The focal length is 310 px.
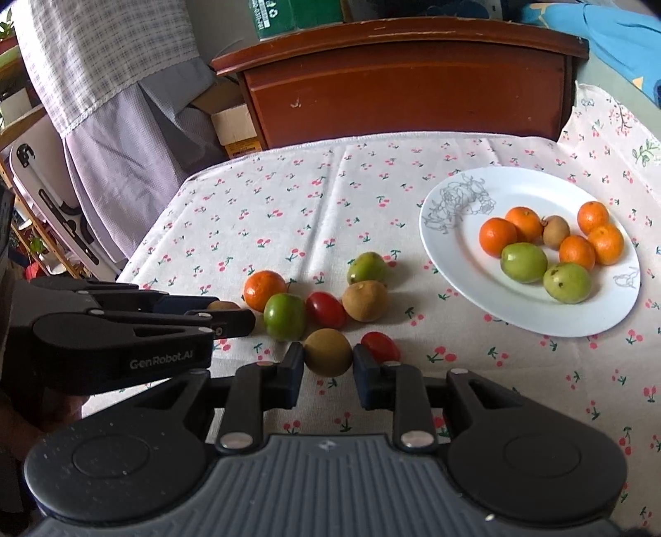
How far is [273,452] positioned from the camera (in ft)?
0.173

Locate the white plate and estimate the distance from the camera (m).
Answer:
(475, 289), 0.183 m

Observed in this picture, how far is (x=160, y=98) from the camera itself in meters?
0.438

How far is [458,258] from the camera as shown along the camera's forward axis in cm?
20.7

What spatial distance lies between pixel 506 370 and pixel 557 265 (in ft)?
0.259

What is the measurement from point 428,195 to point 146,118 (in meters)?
0.512

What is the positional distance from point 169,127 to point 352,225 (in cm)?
44.8

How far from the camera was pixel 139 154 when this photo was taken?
485mm

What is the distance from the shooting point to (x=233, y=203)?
350 millimetres

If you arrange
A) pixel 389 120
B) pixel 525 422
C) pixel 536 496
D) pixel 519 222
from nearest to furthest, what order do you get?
pixel 536 496 → pixel 525 422 → pixel 519 222 → pixel 389 120

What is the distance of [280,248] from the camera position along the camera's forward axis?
273 mm

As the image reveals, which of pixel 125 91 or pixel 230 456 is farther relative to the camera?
pixel 125 91

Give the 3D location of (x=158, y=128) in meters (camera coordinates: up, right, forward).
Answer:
(0.279, -0.313, 0.464)

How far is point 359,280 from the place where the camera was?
8.24 inches

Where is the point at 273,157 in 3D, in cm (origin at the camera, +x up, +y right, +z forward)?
(17.0, -7.4, 40.6)

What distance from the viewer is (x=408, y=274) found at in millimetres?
221

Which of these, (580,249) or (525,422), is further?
(580,249)

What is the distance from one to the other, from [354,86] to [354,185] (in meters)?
0.144
